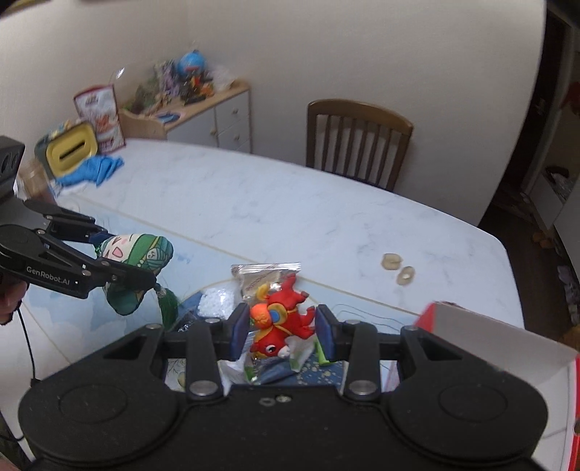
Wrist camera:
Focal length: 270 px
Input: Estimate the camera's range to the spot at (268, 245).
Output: roughly 44.7 cm
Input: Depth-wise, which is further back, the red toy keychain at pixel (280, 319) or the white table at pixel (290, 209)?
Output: the white table
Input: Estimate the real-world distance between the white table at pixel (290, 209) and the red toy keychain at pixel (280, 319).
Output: roughly 39.2 cm
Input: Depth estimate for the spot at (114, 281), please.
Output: roughly 16.5 cm
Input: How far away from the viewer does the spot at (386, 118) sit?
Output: roughly 96.2 cm
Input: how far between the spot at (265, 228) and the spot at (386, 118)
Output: roughly 83.0 cm
